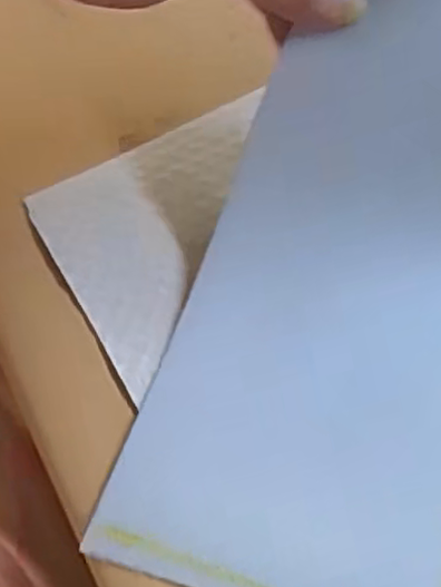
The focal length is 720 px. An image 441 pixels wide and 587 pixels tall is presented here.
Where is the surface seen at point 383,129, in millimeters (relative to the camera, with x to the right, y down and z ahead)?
(50, -49, 212)

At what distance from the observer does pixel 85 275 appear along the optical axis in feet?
0.776

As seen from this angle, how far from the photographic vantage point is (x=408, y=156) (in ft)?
0.707

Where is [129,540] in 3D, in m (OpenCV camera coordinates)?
(-0.024, 0.068, 0.203)

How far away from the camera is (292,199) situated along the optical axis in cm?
22.1

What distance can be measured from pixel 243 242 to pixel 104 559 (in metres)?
0.100

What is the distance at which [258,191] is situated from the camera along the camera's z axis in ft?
0.721

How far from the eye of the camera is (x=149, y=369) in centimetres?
22.2

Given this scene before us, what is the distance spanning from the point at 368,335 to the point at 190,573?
0.089 m

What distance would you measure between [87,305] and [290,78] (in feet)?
0.307

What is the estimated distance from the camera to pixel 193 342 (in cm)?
22.5

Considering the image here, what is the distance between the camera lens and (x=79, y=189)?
0.248 metres

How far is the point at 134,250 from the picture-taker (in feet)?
0.783

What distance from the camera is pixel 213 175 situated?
246 millimetres

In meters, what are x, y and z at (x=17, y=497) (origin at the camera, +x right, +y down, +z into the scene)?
(-0.069, 0.071, 0.263)
